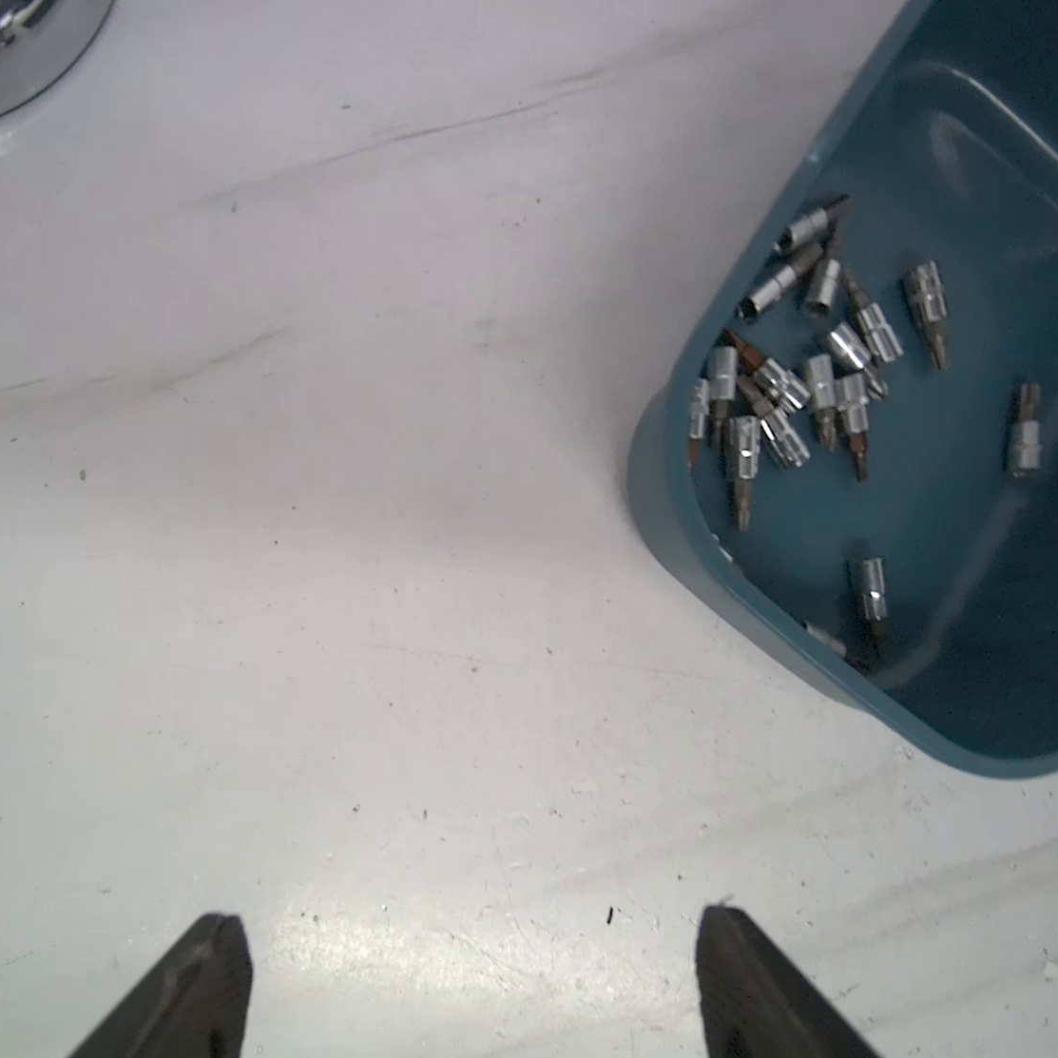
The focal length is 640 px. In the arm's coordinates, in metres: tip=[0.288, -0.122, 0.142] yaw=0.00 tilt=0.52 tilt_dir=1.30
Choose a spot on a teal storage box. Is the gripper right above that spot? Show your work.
Teal storage box: at (1020, 112)
Spot straight below the gripper: (385, 736)
Gap right in the image ≈ 0.248 m
Gap up in the image ≈ 0.224 m
Image right, in the arm's axes = (cos(yaw), sin(yaw)) = (cos(0.00), sin(0.00)) = (1.000, 0.000)
Image up, in the arm's axes = (-sin(yaw), cos(yaw)) = (0.000, 1.000)
Move = gap right * image right + gap up * image up = 0.248 * (1.000, 0.000) + 0.224 * (0.000, 1.000) = (0.248, 0.224) m
New position = tip + move = (0.288, -0.122) + (0.248, 0.224) = (0.536, 0.102) m
Distance to move = sqrt(0.248^2 + 0.224^2) = 0.334 m
Lined up (within 0.02 m)? 0.334 >= 0.02, so no
